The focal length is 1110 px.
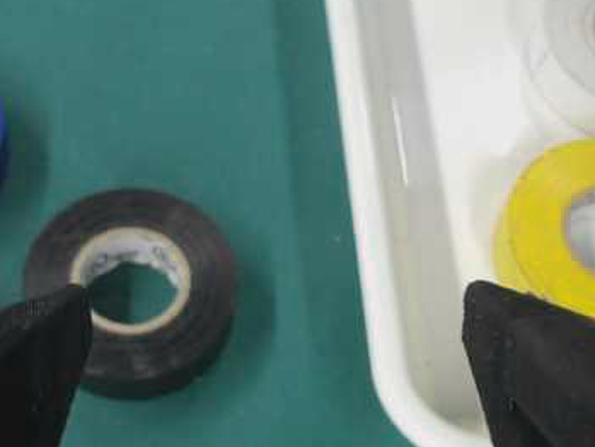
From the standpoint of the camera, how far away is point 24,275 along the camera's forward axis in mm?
334

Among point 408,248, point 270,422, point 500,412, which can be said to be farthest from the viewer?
point 408,248

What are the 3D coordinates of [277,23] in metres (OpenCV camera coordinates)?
(-0.008, -0.074, 0.414)

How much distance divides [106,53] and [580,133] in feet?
0.57

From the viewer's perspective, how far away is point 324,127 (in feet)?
1.29

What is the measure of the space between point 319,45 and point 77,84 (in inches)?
3.51

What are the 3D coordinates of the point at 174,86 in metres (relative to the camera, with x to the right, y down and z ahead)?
(-0.044, -0.049, 0.395)

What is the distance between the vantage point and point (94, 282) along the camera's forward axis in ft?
1.16

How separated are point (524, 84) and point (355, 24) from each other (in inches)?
3.06

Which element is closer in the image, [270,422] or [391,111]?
[270,422]

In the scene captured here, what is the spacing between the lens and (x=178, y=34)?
0.41m

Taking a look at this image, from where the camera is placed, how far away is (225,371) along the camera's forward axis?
0.34 m

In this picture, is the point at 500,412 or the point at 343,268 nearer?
the point at 500,412

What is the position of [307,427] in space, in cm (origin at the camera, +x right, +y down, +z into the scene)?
(0.3, 6.3, 33.8)

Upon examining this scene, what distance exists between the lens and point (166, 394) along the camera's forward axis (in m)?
0.34

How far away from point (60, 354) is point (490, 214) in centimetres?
26.0

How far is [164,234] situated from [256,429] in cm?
6.7

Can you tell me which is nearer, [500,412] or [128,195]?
[500,412]

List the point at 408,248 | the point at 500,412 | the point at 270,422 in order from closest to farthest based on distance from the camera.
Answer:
the point at 500,412, the point at 270,422, the point at 408,248

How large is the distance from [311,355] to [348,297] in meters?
0.02

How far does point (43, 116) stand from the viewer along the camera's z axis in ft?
1.26

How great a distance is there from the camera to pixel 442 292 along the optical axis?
0.36 meters

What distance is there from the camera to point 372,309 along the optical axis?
321 mm
